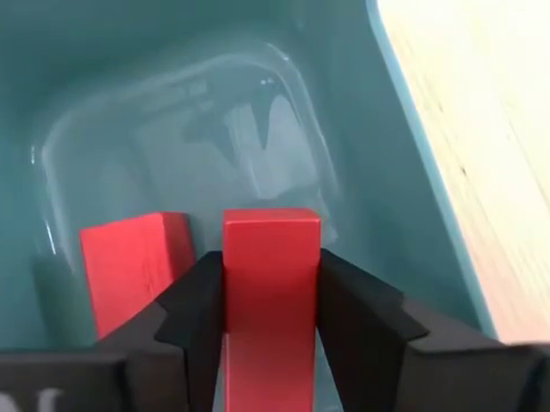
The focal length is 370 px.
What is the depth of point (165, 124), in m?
0.15
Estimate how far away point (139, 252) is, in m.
0.12
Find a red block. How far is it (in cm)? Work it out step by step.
Position in the image: (272, 246)
Edge pixels: (226, 310), (314, 310)
Apparent size = 314 - 226 = 88 px
Actual size ≈ 2.2 cm
Distance = focal length × actual size / apparent size = 370 × 2.2 / 88 = 9.3 cm
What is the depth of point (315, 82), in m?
0.14
